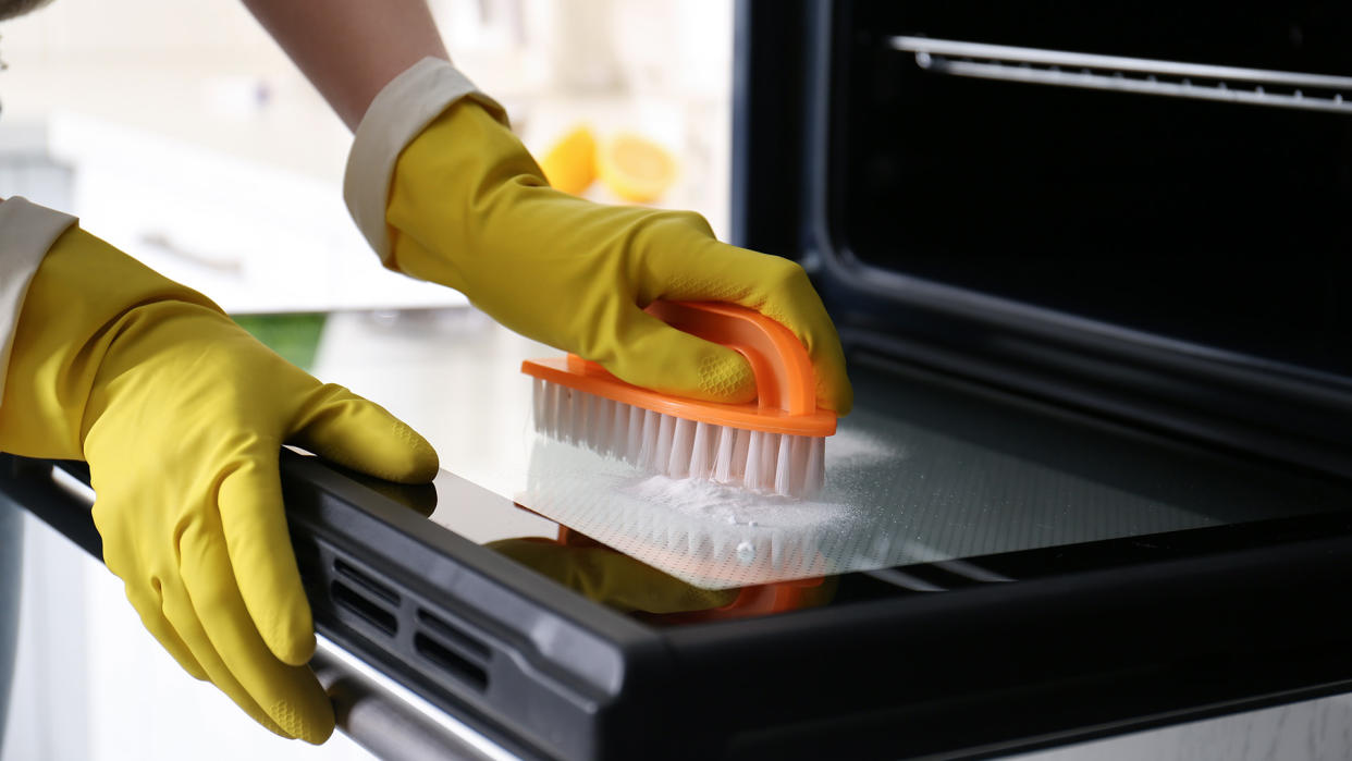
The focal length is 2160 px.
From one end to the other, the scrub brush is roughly 12 cm.
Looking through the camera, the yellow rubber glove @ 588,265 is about 94 cm away.
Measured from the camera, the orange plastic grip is 90 cm away.
